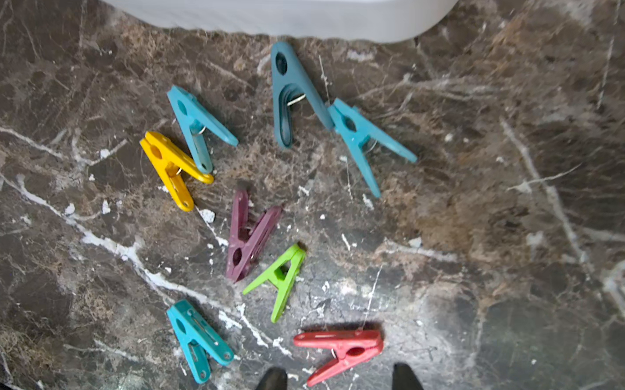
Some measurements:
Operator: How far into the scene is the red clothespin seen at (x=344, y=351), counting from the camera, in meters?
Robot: 0.171 m.
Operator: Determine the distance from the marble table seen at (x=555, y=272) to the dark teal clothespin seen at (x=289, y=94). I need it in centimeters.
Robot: 17.5 cm.
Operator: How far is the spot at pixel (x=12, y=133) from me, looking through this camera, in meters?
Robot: 0.279 m.
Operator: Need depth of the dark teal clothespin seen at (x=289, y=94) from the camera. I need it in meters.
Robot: 0.184 m.
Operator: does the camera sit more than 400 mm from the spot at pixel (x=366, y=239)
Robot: No.
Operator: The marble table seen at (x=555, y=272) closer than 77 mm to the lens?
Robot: No.
